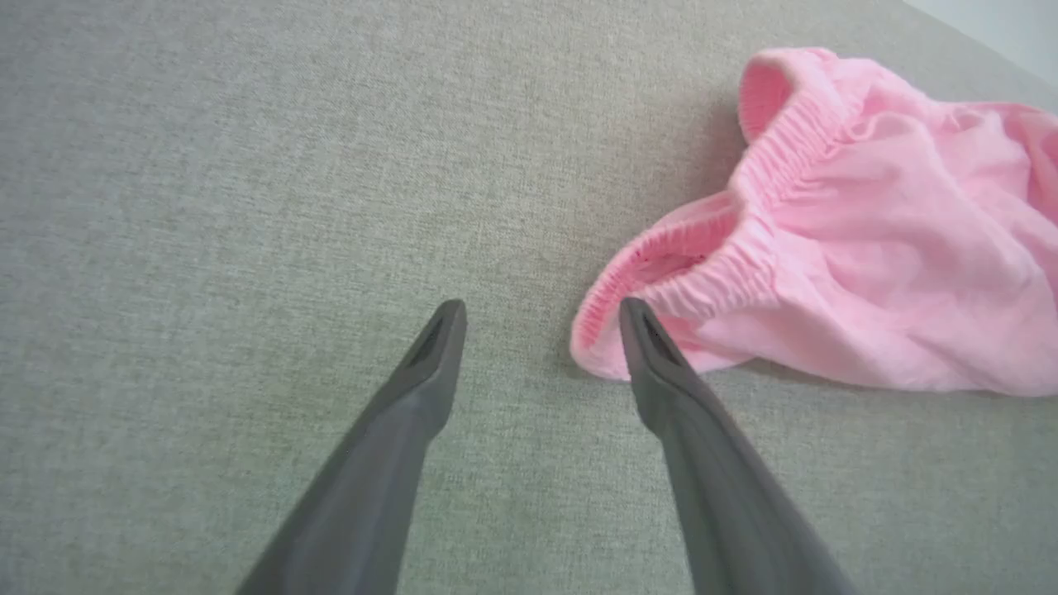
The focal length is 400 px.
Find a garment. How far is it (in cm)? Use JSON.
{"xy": [861, 267], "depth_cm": 12.4}
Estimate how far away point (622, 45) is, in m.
0.188
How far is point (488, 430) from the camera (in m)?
0.125
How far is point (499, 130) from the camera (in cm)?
15.4
